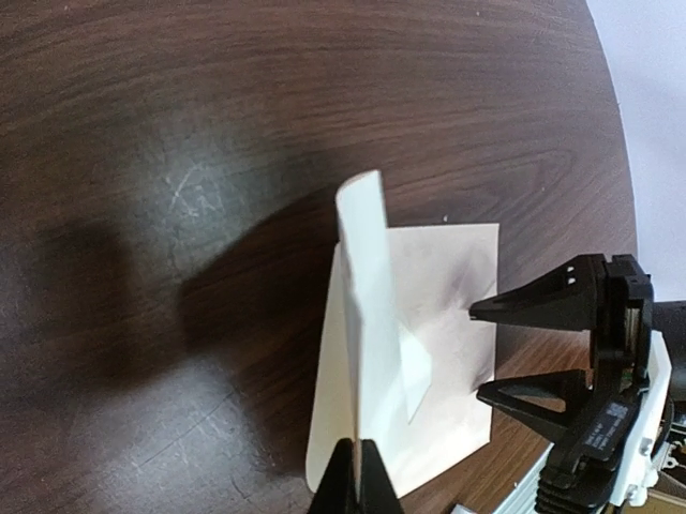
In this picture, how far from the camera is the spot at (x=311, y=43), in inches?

5.6

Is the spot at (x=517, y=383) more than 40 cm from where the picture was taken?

no

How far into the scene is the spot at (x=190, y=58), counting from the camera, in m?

0.115

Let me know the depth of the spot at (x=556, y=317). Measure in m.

0.158

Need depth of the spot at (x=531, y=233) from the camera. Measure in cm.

24.8

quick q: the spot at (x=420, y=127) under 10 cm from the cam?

no

